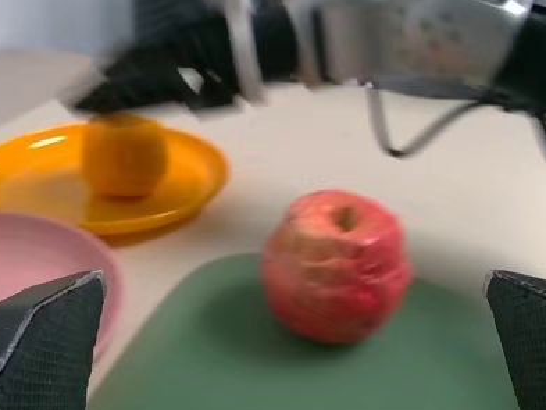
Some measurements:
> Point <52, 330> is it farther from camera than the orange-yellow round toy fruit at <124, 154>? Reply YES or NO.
NO
